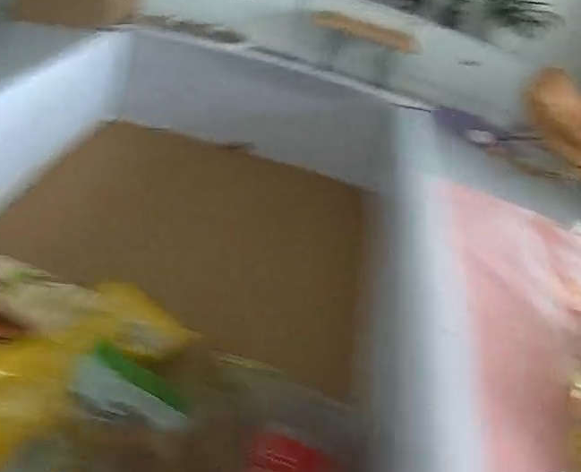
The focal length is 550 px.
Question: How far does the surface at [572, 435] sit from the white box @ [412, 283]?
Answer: 20.1 cm

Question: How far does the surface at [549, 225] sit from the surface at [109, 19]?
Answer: 244.1 cm

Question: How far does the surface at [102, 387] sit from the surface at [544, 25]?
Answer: 307.5 cm

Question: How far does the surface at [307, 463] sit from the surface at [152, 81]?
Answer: 43.0 cm

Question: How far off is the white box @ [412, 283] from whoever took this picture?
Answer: 26.7 cm

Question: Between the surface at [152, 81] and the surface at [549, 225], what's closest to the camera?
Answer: the surface at [152, 81]

